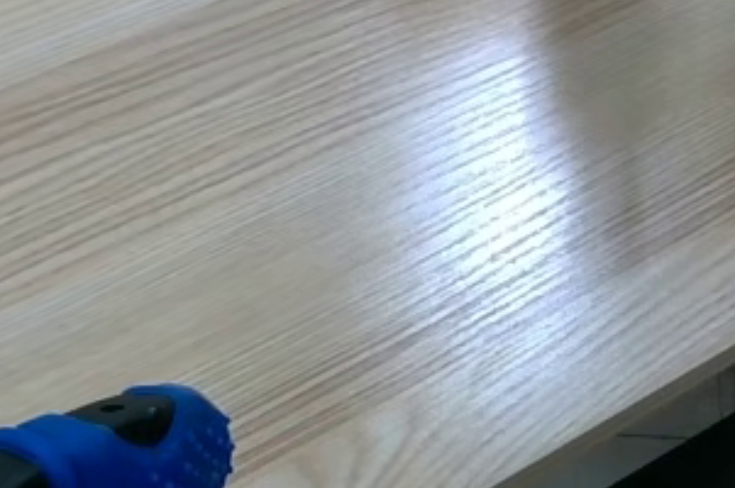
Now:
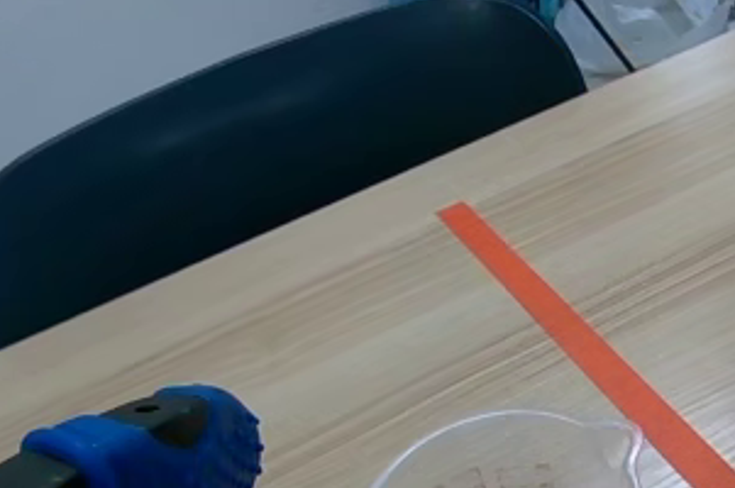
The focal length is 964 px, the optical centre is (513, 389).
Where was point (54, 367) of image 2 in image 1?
out of view
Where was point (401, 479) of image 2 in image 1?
out of view
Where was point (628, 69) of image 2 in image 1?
out of view
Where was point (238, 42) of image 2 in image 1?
out of view
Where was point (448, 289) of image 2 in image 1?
out of view
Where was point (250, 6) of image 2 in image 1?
out of view
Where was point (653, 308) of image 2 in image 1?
out of view
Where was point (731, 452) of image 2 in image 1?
out of view
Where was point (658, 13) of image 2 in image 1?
out of view
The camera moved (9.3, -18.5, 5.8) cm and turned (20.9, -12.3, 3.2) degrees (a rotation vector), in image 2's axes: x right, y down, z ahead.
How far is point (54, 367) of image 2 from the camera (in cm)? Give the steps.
Same point in image 1: out of view, so can't triangulate
Depth ≈ 56.6 cm
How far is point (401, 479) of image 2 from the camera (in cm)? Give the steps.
Same point in image 1: out of view, so can't triangulate
Depth ≈ 33.1 cm
